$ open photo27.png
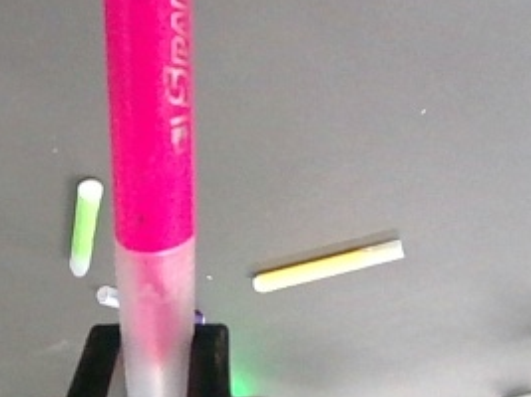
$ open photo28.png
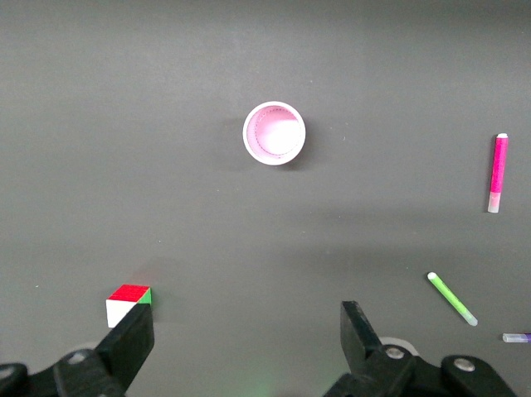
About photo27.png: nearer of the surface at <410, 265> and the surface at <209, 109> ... the surface at <209, 109>
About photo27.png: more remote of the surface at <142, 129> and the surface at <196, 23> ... the surface at <196, 23>
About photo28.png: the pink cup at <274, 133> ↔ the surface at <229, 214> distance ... 0.170 m
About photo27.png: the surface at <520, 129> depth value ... 0.513 m
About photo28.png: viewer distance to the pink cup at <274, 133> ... 0.545 m
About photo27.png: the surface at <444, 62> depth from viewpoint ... 0.431 m
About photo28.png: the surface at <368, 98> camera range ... 0.528 m
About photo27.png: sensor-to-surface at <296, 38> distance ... 0.391 m
